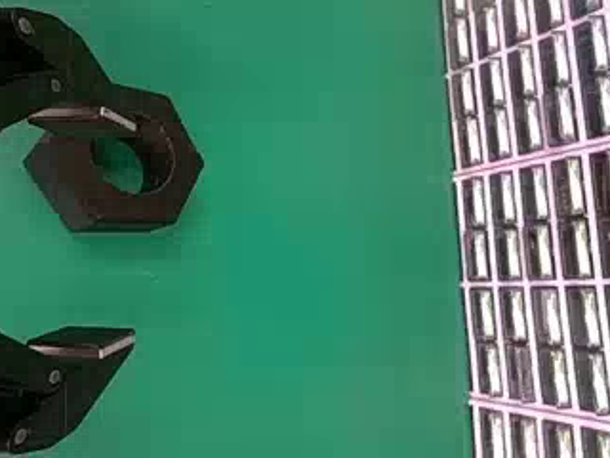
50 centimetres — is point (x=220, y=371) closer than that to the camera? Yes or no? yes
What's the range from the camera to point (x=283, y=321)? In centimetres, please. roughly 38.3 centimetres
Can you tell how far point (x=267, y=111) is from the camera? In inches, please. roughly 15.7 inches
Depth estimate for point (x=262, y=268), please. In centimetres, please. roughly 37.4 centimetres
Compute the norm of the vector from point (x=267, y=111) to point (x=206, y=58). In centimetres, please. roughly 7.3 centimetres
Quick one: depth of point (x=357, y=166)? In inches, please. roughly 19.0 inches
